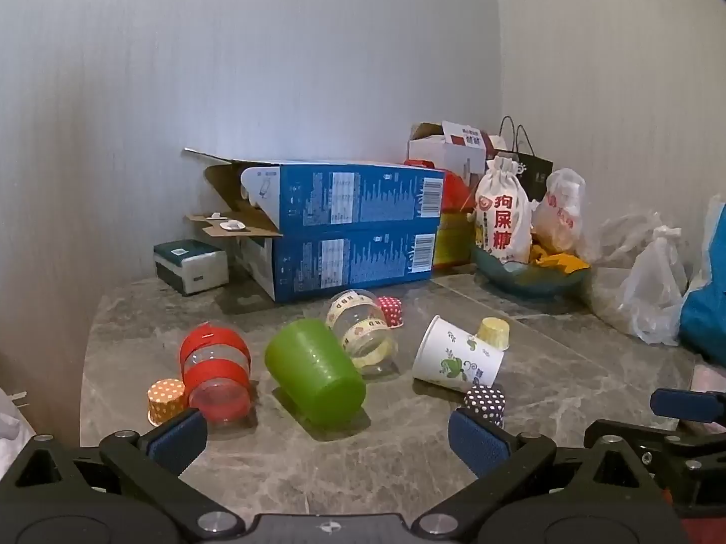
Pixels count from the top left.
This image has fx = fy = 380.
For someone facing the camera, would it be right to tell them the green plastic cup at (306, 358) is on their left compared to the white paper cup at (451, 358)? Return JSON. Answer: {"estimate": "no"}
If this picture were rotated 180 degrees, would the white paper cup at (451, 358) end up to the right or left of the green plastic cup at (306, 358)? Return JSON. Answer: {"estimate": "left"}
